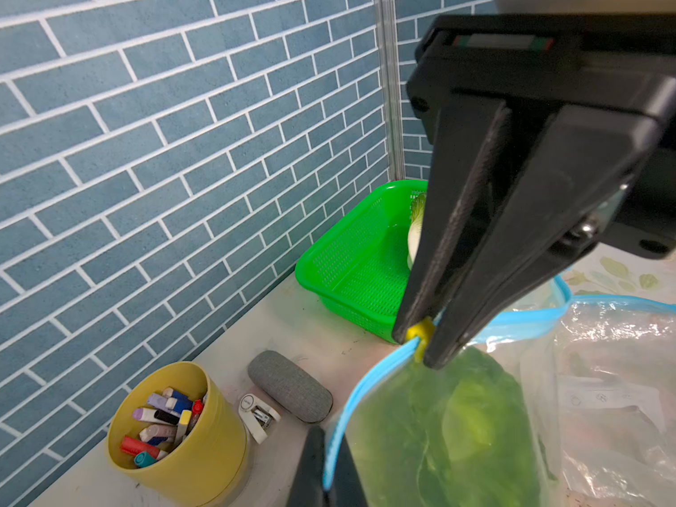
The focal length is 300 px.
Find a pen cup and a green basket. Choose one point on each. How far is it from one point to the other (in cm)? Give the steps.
Pen cup: pixel (196, 476), depth ≈ 32.5 cm
Green basket: pixel (354, 269), depth ≈ 66.2 cm
Gap in the image plane ≈ 28.2 cm
Depth gap = 66.2 - 32.5 = 33.7 cm
Straight-line distance = sqrt(gap in the image plane^2 + depth gap^2) = sqrt(28.2^2 + 33.7^2) = 43.9 cm
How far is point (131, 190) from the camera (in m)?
0.442
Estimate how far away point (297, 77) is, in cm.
59.3
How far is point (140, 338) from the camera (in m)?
0.511
